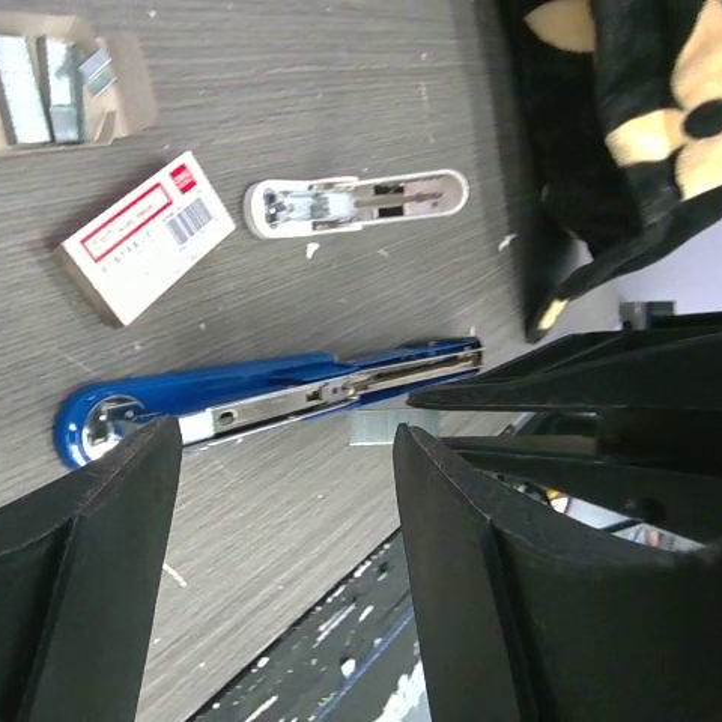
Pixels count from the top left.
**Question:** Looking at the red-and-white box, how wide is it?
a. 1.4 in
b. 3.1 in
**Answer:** a

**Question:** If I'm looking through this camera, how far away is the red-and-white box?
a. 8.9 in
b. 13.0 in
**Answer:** a

